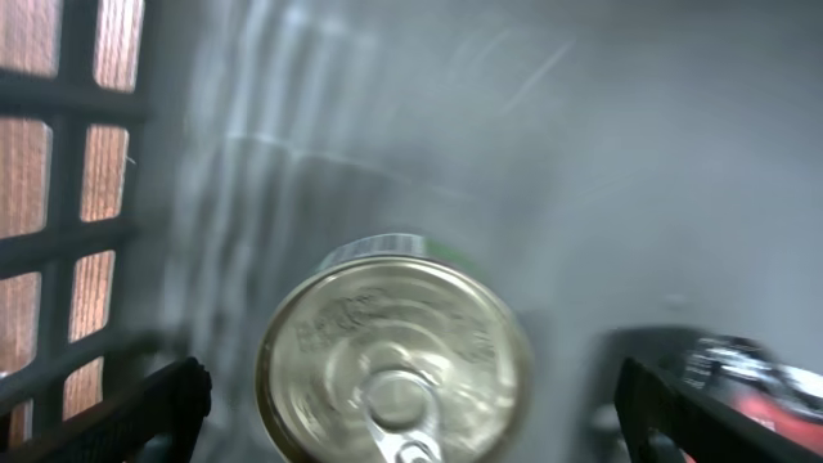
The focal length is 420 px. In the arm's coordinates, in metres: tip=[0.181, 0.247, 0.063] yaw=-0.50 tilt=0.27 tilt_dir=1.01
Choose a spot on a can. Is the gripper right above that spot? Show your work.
Can: at (392, 322)
Where the gripper would land: (407, 331)
Error right in the picture ≈ -0.005 m
Error up in the picture ≈ 0.003 m
Picture right, in the arm's axes = (cos(yaw), sin(yaw)) = (cos(-0.50), sin(-0.50)) = (0.878, -0.479)
Picture up, in the arm's axes = (-sin(yaw), cos(yaw)) = (0.479, 0.878)
Move = error right × picture right + error up × picture up = -0.005 × (0.878, -0.479) + 0.003 × (0.479, 0.878) = (-0.003, 0.005) m
Goal = tip + move = (0.181, 0.247) + (-0.003, 0.005) = (0.178, 0.252) m
Distance to move = √((-0.003)² + 0.005²) = 0.006 m
Lined up (within 0.02 m)? 0.006 < 0.02, so yes
